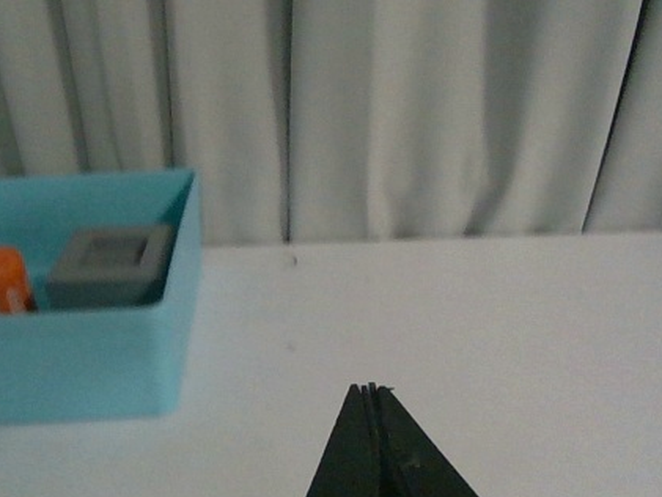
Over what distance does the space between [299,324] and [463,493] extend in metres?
0.498

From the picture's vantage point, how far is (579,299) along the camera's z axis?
0.607 meters

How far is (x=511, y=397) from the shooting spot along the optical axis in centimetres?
49.2

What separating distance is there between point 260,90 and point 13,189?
0.262m

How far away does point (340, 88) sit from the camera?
0.586m

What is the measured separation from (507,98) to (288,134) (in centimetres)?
21.7

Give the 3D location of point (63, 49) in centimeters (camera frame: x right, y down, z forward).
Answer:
(-24.7, -18.4, 56.3)

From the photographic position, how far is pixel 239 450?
0.439 m

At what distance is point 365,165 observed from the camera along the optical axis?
639 mm

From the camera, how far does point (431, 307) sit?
0.594 metres

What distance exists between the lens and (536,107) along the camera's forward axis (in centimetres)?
61.8

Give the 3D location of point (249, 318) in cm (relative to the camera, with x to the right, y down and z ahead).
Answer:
(-7.6, 6.5, 57.4)

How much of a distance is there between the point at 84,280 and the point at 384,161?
0.321 metres

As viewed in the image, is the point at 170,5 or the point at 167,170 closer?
the point at 170,5

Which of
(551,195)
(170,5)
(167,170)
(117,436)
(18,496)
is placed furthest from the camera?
(551,195)

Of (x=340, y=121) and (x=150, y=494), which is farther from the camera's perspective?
(x=340, y=121)

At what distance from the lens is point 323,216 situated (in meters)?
0.680

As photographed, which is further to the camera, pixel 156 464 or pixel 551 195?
pixel 551 195

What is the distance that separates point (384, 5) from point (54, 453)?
0.446 metres

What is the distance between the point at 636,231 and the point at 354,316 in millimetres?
361

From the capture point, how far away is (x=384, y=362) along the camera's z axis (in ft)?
1.726

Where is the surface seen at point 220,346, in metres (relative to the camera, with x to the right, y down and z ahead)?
(-0.096, 0.085, 0.538)

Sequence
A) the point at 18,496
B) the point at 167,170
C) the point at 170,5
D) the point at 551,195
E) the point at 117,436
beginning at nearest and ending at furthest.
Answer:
the point at 18,496 → the point at 117,436 → the point at 170,5 → the point at 167,170 → the point at 551,195
